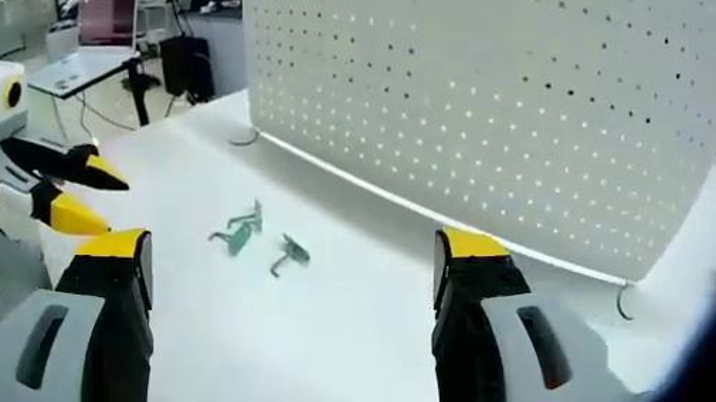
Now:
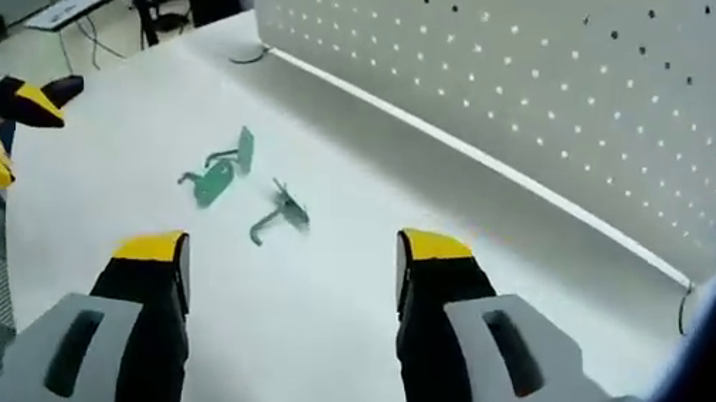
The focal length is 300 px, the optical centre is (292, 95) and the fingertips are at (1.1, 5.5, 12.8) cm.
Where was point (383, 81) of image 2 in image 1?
[354, 163]
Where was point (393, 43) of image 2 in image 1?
[361, 136]
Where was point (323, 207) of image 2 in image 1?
[321, 252]
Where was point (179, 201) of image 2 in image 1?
[211, 253]
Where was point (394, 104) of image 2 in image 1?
[363, 179]
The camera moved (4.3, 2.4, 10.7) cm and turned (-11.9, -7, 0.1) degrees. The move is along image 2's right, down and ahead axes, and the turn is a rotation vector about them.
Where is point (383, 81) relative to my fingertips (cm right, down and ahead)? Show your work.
Same point in image 1: (354, 163)
Lens distortion: too large to triangulate
Depth ≈ 29.5 cm
Right of the camera ≈ 9.2 cm
Down from the camera ≈ -1.4 cm
From the fingertips = (right, down, depth) - fingertips = (9.2, -1.4, 29.5) - (1.1, 5.5, 12.8) = (8.1, -6.9, 16.7) cm
Between the fingers? no
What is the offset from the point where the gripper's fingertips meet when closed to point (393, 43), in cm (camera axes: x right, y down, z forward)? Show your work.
Same point in image 1: (361, 136)
Lens distortion: too large to triangulate
Depth ≈ 26.5 cm
Right of the camera ≈ 9.4 cm
Down from the camera ≈ -4.9 cm
From the fingertips = (right, down, depth) - fingertips = (9.4, -4.9, 26.5) - (1.1, 5.5, 12.8) = (8.3, -10.4, 13.7) cm
Between the fingers? no
